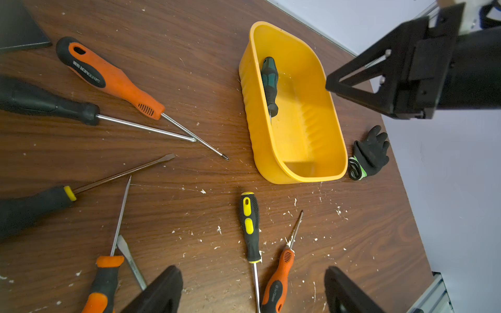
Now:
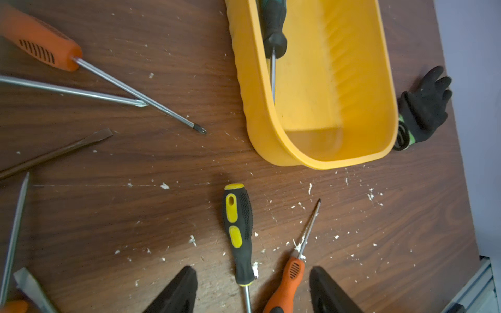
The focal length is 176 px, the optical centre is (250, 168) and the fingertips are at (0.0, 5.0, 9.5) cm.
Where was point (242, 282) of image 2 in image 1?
[252, 259]
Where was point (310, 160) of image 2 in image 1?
[297, 176]
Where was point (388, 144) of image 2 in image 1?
[342, 170]
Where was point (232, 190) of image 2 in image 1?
[247, 195]
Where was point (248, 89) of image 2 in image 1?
[257, 134]
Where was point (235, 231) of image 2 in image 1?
[249, 222]
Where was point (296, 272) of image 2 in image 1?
[288, 257]
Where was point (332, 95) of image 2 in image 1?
[306, 140]
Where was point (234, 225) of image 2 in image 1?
[249, 217]
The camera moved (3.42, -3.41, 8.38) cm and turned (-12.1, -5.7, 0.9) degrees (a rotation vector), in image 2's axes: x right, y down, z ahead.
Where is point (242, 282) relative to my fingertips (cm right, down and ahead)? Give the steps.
Match in image 1: (252, 259)
Lens distortion: small
With the camera's turn undone = (252, 259) rotated by (12.1, 5.7, -0.9) degrees = (270, 216)
Shift in y = 216 - 282 = -66 px
Pixels from centre = 216 - 168 = 48 px
Depth = (focal length * move down - pixels from centre * move ahead) / shift = (176 * (-3.41) - 48 * 8.38) / (-66) = (-600.16 - 402.24) / (-66) = -1002.4 / (-66) = 15.2 cm
Right of the camera: about -0.7 cm
Down from the camera: about 9.1 cm
Offset = (right, down, depth) - fingertips = (-0.7, 9.1, 15.2) - (0.0, 5.0, 9.5) = (-0.7, 4.1, 5.7) cm
Between the fingers? no
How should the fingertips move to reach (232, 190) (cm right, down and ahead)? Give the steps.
Match in image 1: (247, 195)
Lens distortion: small
With the camera's turn undone = (247, 195) rotated by (12.1, 5.7, -0.9) degrees = (265, 158)
Shift in x = 265 - 232 = 33 px
Pixels from centre = 265 - 250 = 15 px
Depth = (focal length * move right - pixels from centre * move ahead) / shift = (176 * 3.42 - 15 * 8.38) / 33 = (601.92 - 125.7) / 33 = 476.22 / 33 = 14.4 cm
Right of the camera: about -1.5 cm
Down from the camera: about 1.6 cm
Offset = (right, down, depth) - fingertips = (-1.5, 1.6, 14.4) - (0.0, 5.0, 9.5) = (-1.5, -3.4, 4.9) cm
Between the fingers? no
